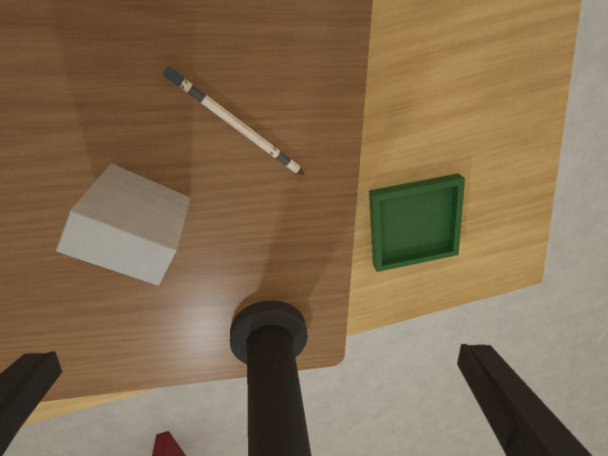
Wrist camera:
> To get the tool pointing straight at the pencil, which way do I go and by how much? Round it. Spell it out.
left: four centimetres, up: three centimetres
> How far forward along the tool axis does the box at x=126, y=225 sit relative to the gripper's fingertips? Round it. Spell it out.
seventeen centimetres
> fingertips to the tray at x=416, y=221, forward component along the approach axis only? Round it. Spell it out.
twenty-nine centimetres
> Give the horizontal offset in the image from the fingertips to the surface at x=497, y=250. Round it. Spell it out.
right: twenty-five centimetres
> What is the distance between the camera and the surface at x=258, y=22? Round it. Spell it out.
twenty-nine centimetres
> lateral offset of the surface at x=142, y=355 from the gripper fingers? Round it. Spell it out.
left: seventeen centimetres
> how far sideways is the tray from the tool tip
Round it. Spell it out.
right: fourteen centimetres
